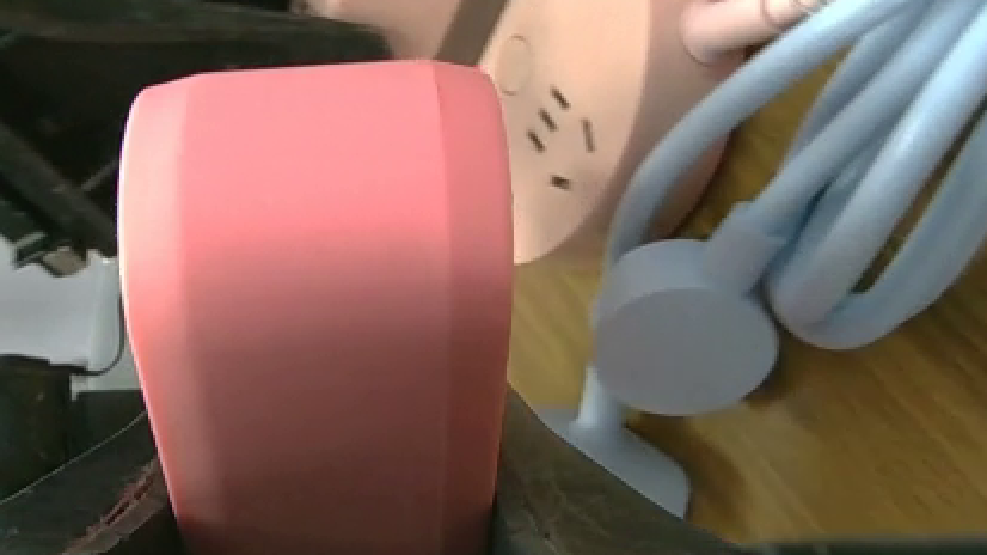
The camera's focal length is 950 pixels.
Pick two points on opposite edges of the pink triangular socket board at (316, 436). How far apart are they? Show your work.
True span ≈ 3.0 cm
Endpoints: (156, 436), (498, 436)
Span in pixels = 498 - 156 = 342 px
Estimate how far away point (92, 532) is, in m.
0.078
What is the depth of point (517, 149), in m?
0.238
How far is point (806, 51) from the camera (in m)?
0.149
